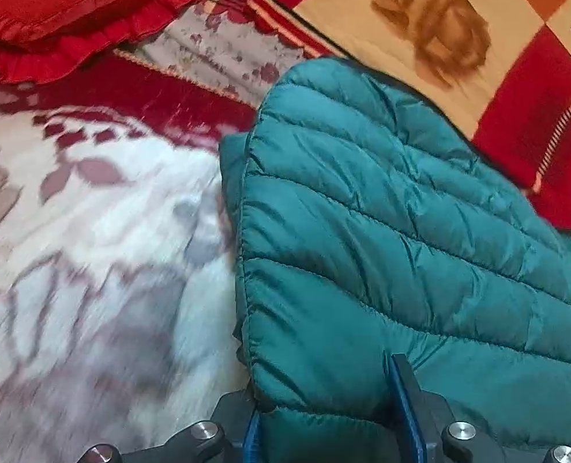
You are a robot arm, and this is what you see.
Is the floral fleece blanket at pixel 36,227 at less than 20 in from the camera?
a) No
b) Yes
Answer:
b)
How far from the checked rose-print blanket at pixel 480,31 is the floral fleece blanket at pixel 36,227?
a) 40 in
b) 21 in
Answer:
b)
Order pixel 134,178 and the checked rose-print blanket at pixel 480,31 by distance to the camera: which is closest?
a) pixel 134,178
b) the checked rose-print blanket at pixel 480,31
Answer:
a)
In terms of distance to the camera, which is greater: pixel 387,408 or the teal quilted jacket at pixel 410,261?
a) the teal quilted jacket at pixel 410,261
b) pixel 387,408
Answer:
a)
how far between pixel 319,101 and pixel 482,389
a) 4 in
b) 7 in
c) 23 in
d) 12 in
Answer:
b)
Which is closer to the camera if you compare pixel 247,120 and pixel 70,279?
a) pixel 70,279
b) pixel 247,120
Answer:
a)
